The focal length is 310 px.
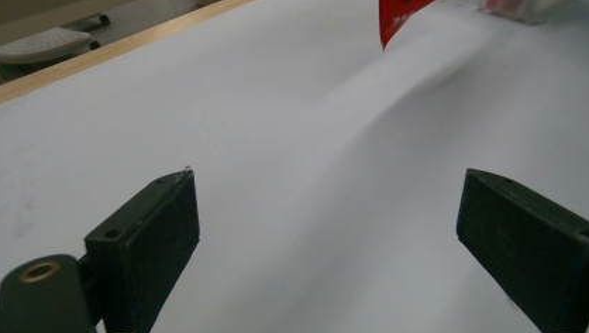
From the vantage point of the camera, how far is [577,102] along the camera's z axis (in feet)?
0.864

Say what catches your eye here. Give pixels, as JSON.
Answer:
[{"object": "packet", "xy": [399, 17]}]

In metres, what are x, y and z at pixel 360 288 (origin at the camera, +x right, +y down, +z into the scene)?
(0.037, 0.069, 0.172)

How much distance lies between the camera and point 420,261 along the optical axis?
18.0cm

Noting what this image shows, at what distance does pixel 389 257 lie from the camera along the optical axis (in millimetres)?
183

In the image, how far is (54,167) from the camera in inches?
9.71

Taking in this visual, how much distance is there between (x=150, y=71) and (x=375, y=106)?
0.244 meters

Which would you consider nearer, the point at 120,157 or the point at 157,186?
the point at 157,186

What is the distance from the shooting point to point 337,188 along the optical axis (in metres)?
0.218

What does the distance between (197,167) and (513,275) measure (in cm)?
21.0

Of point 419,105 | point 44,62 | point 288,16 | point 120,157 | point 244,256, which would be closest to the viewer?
point 244,256

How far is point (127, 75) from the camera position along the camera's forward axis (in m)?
0.331

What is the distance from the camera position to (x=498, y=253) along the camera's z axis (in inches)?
3.22

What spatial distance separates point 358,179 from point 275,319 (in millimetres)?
109

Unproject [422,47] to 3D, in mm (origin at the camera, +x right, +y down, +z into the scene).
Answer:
(141, -132, 337)

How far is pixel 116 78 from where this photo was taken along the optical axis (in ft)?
1.077

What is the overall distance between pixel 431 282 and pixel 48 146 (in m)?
0.316

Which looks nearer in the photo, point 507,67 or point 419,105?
point 419,105
